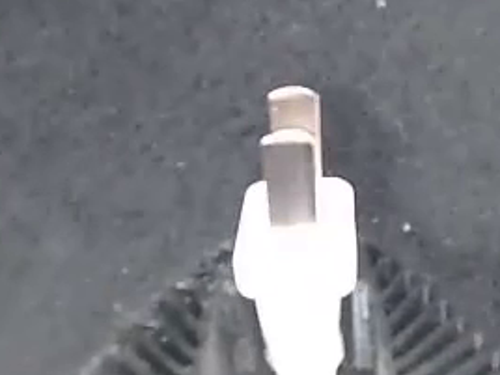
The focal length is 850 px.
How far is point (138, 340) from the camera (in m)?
0.101
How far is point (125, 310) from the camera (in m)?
0.127
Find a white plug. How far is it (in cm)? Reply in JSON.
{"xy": [299, 273], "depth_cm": 11.2}
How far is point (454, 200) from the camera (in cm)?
12.8
